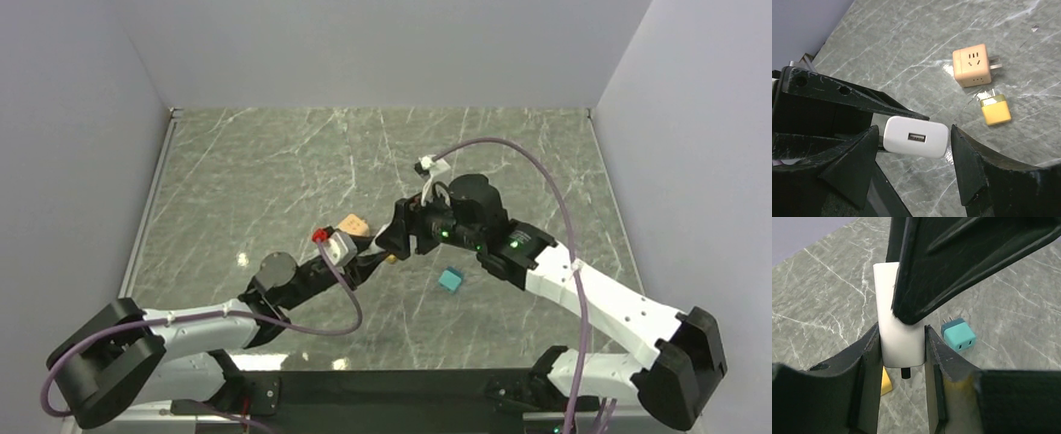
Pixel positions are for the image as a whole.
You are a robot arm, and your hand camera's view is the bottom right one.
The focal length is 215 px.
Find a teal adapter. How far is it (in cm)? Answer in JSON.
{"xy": [959, 337], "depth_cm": 33.3}
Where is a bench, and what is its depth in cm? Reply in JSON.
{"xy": [811, 297], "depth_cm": 46.3}
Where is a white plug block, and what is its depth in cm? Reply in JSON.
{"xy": [902, 347], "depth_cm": 10.0}
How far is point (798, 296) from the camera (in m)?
0.47
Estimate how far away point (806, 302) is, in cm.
45.1
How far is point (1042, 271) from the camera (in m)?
0.48
